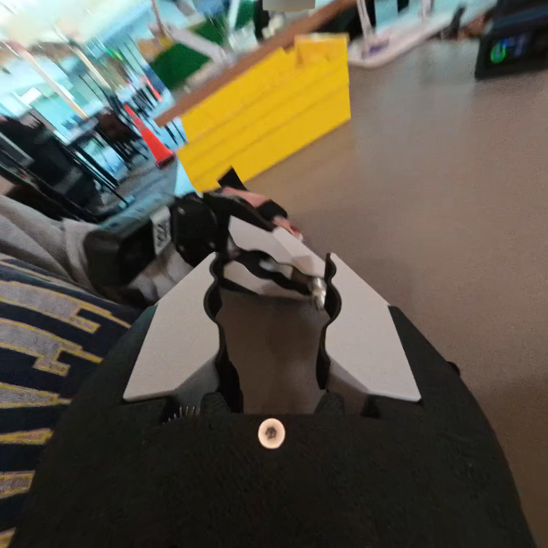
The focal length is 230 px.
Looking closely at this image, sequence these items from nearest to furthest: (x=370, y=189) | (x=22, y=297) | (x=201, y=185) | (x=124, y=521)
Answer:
(x=124, y=521)
(x=22, y=297)
(x=370, y=189)
(x=201, y=185)

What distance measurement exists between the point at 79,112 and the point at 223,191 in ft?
20.036

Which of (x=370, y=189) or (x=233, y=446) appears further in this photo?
(x=370, y=189)

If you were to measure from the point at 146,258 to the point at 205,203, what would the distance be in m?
0.066

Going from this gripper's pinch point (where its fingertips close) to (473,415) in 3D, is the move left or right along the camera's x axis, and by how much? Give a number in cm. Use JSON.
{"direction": "right", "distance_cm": 5.0}

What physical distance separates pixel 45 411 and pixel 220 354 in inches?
7.21

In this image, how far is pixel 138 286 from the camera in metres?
0.292

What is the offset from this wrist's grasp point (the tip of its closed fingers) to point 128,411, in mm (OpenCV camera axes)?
(-37, 48, -95)

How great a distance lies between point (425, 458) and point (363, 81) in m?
0.566

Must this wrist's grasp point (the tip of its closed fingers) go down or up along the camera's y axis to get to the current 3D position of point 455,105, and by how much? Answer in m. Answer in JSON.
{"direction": "up", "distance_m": 0.192}

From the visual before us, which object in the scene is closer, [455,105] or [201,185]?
[455,105]

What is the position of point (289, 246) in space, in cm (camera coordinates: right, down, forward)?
(1.2, -2.2, 18.2)

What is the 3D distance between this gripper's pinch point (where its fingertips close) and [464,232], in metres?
0.160

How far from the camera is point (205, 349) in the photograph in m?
0.074

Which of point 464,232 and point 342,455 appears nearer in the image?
point 342,455

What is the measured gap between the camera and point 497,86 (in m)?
0.267

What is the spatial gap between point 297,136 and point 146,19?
608.6cm

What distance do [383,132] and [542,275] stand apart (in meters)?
0.253

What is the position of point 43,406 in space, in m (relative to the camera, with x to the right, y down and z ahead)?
(-0.162, 0.094, 0.162)

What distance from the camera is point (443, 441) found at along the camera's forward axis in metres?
0.052

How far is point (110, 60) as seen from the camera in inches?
165.14

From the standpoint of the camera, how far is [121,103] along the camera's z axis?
367.7cm

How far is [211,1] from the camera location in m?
1.652

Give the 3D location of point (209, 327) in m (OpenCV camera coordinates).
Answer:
(-0.023, 0.019, 0.082)

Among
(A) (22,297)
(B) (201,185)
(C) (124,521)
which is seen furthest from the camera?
(B) (201,185)

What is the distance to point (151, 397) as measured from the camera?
0.061 meters

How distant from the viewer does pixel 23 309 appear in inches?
7.20
